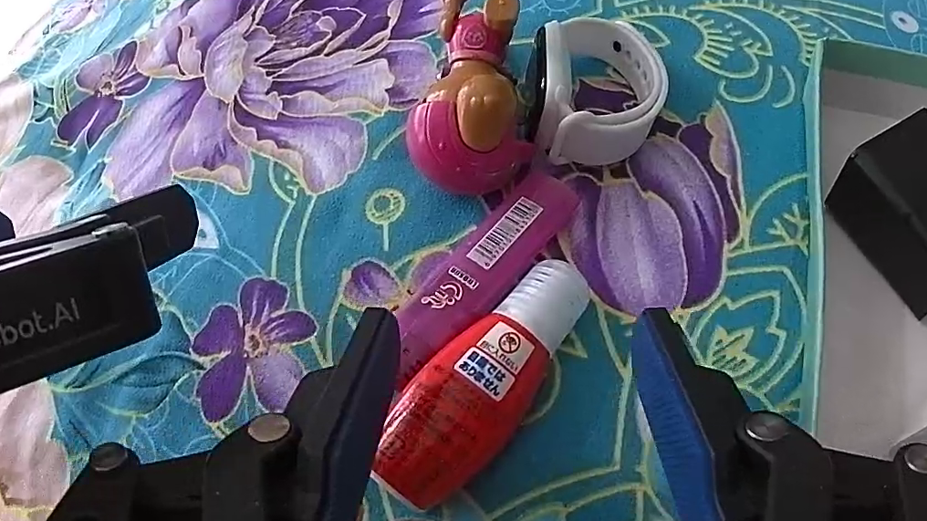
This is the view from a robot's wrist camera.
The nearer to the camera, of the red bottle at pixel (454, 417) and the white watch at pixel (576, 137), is the red bottle.
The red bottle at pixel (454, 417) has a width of 2.6 centimetres.
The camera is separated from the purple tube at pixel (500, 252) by 16.0 centimetres.
